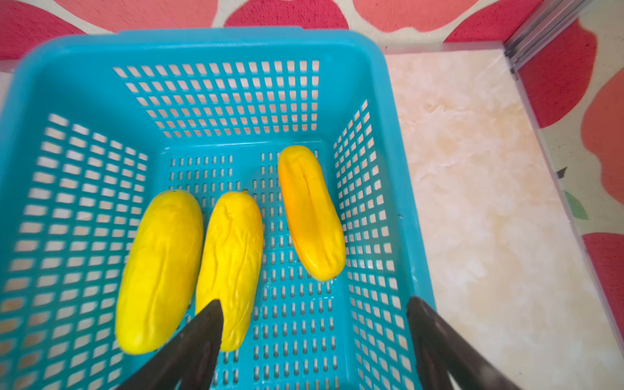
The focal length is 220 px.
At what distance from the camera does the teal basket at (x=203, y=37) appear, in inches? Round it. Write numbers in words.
six inches
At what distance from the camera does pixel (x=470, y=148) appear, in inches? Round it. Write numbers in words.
eleven inches
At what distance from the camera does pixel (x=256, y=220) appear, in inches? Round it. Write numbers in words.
eight inches
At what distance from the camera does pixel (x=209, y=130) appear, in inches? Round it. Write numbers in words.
nine inches
